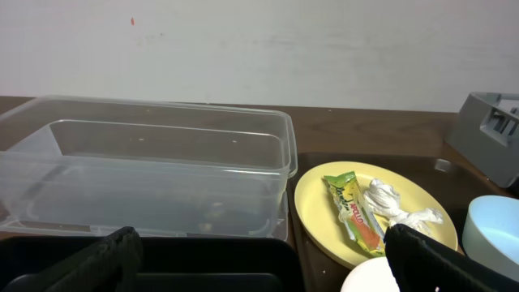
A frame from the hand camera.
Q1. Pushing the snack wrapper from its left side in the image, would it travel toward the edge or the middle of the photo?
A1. the edge

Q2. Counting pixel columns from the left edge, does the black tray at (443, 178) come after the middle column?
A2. yes

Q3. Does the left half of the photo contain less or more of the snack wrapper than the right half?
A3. less

